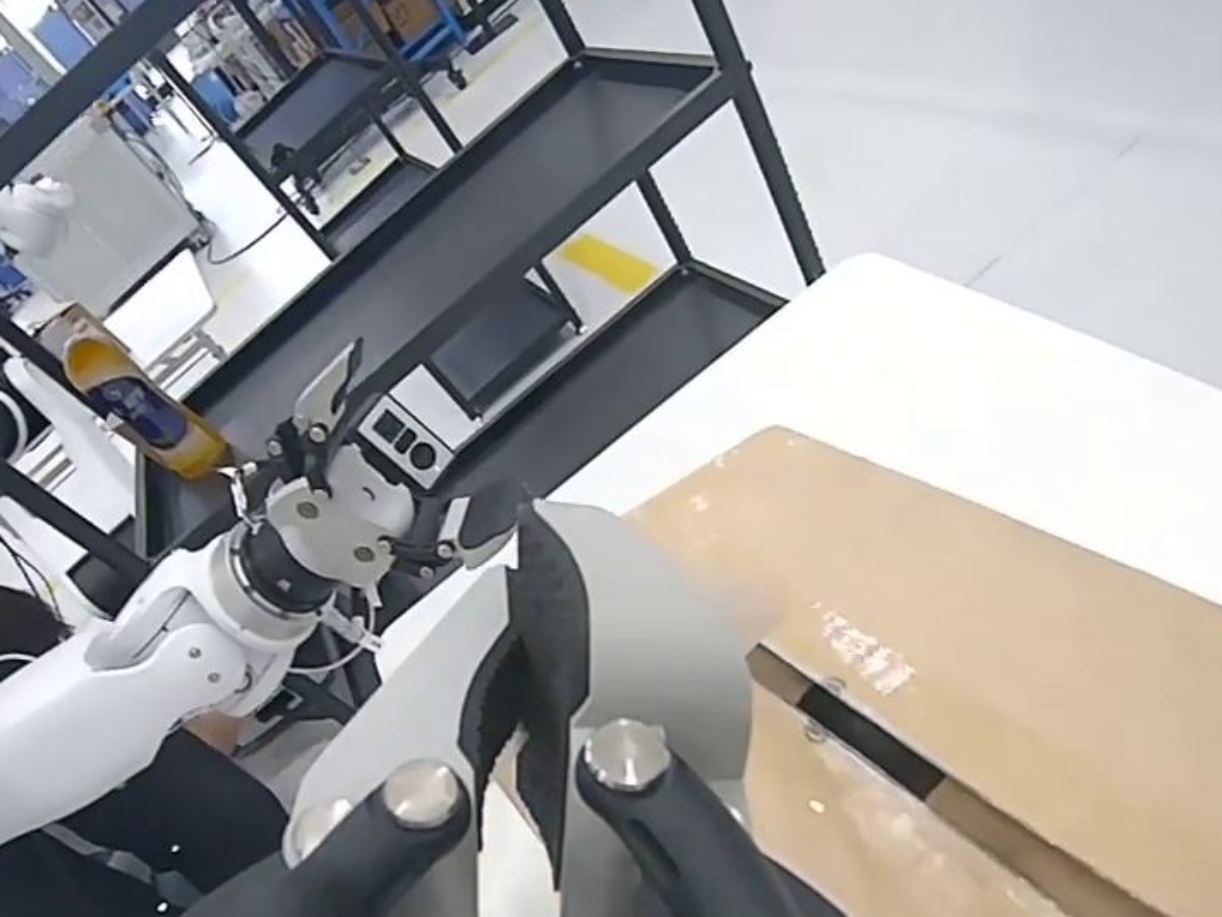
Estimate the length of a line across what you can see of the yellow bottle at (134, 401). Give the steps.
Actual size ≈ 21.8 cm
Endpoints: (50, 323), (210, 471)
Apparent size = √((210 − 50)² + (471 − 323)²) = 218 px
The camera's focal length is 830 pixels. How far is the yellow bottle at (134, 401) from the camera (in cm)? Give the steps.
Depth = focal length × actual size ÷ apparent size = 830 × 21.8 ÷ 218 = 83.0 cm
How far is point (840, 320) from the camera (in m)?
0.703
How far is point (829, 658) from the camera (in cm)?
32.6
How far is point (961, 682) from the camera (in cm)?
29.4
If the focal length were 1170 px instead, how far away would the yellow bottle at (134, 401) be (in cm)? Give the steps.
Depth = focal length × actual size ÷ apparent size = 1170 × 21.8 ÷ 218 = 117.0 cm
